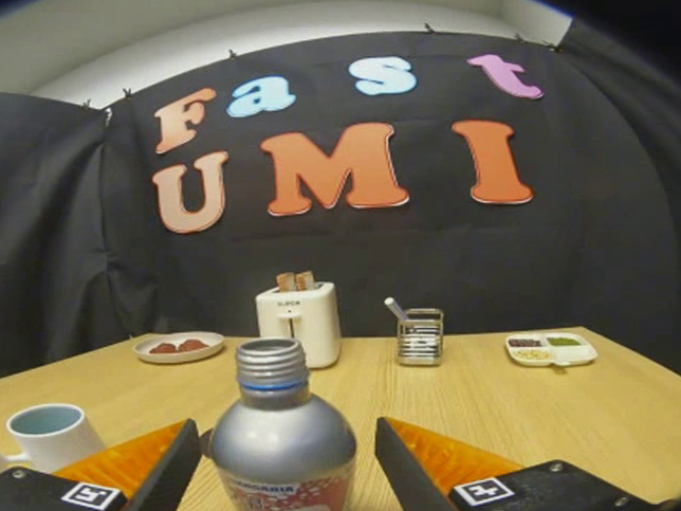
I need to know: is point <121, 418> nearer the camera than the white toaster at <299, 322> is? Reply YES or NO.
YES.
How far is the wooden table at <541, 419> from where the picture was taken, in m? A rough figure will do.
0.32 metres.
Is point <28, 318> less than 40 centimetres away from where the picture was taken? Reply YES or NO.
NO.
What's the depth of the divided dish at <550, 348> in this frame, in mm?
541 millimetres.
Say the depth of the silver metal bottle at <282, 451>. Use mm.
128 millimetres.
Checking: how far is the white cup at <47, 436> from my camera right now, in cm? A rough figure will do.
16 centimetres.
